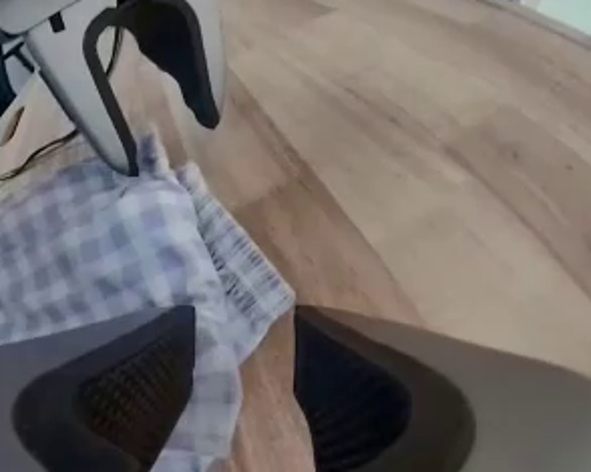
estimated depth of the pants at <216, 380> ... 14.3 cm
camera-to-point at <242, 87> distance ... 26.9 cm
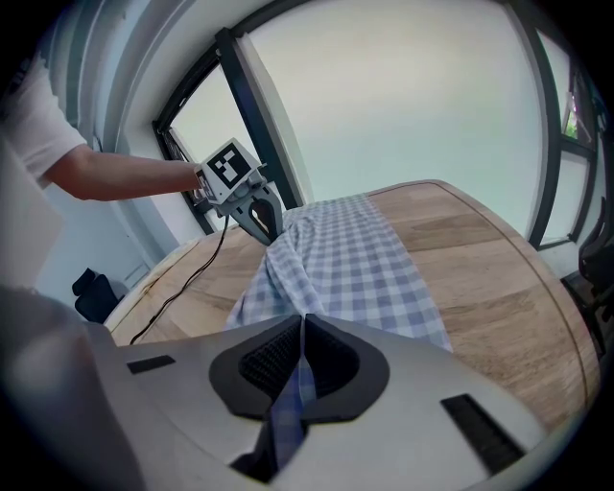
estimated depth of the point at <234, 294> ... 20.3 cm
camera-to-point at <261, 285> distance ... 16.9 cm
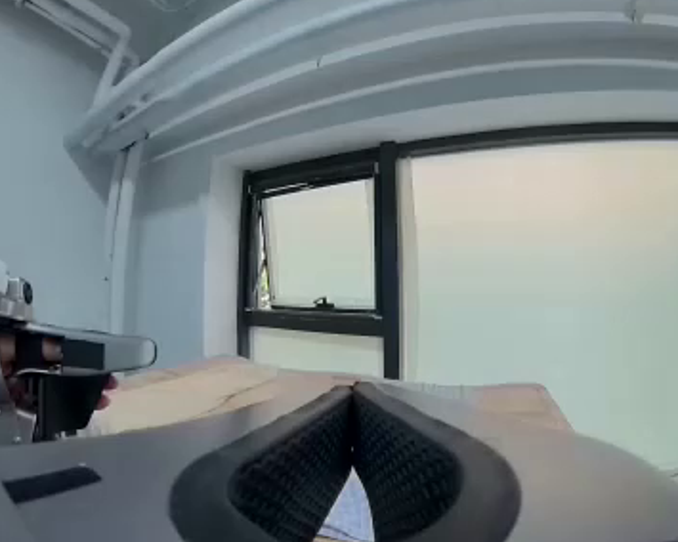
estimated depth of the table at <510, 405> ... 72.0 cm
camera-to-point at <476, 193> distance ... 126.7 cm
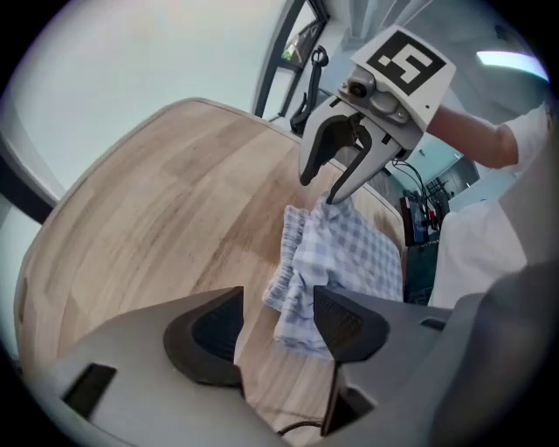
estimated depth of the point at <226, 106> ... 29.1 cm
camera-to-point at <244, 271> distance ... 14.1 cm
